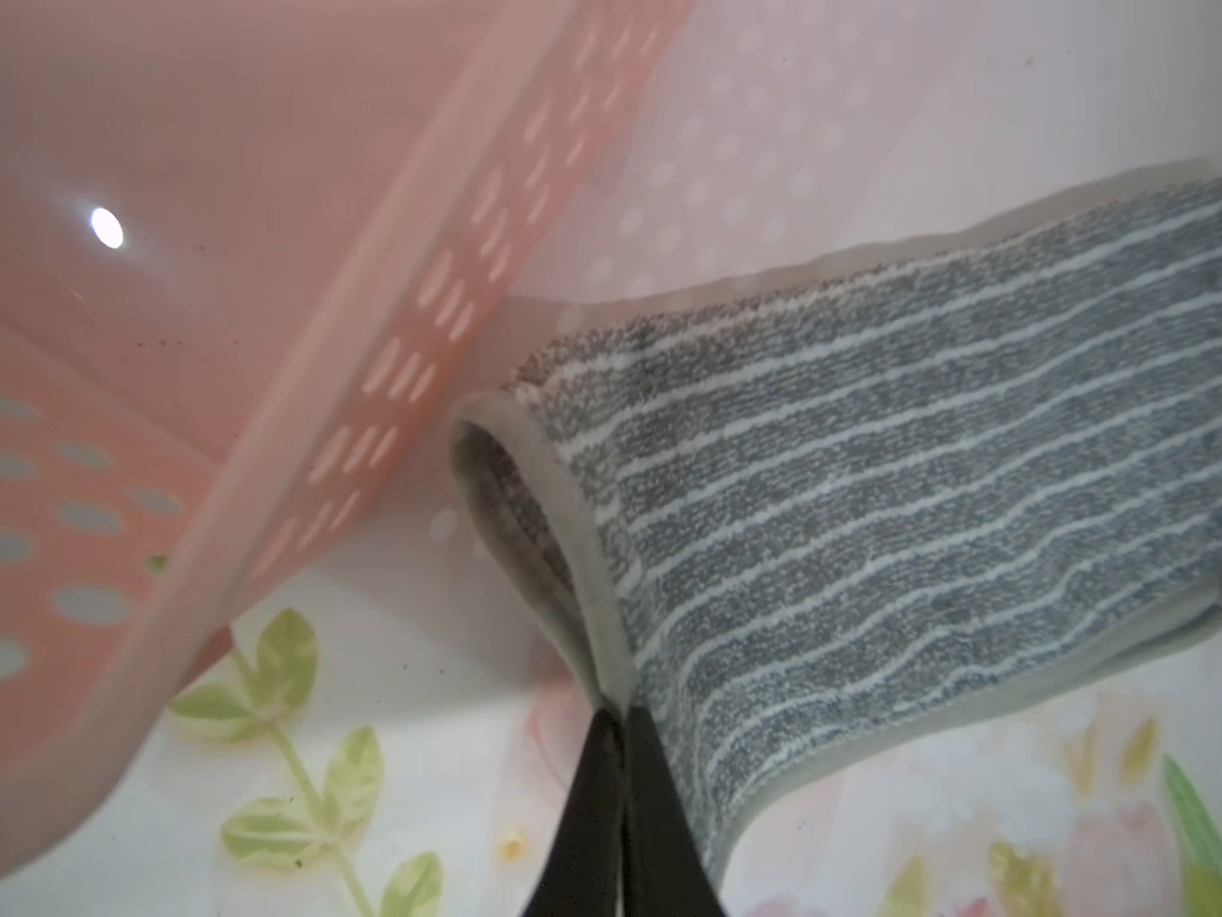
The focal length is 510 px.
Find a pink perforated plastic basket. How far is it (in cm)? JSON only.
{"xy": [170, 396], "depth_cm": 11.8}
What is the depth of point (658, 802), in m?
0.071
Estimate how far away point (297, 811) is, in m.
0.125
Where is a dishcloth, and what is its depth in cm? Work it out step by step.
Pixel: (848, 510)
Edge pixels: (852, 276), (1056, 692)
Size in the image = sqrt((1056 - 852)^2 + (692 - 276)^2) = 463 px
True size ≈ 13.4 cm
Depth = focal length * true size / size in the image = 510 * 13.4 / 463 = 14.8 cm
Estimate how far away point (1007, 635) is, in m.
0.147
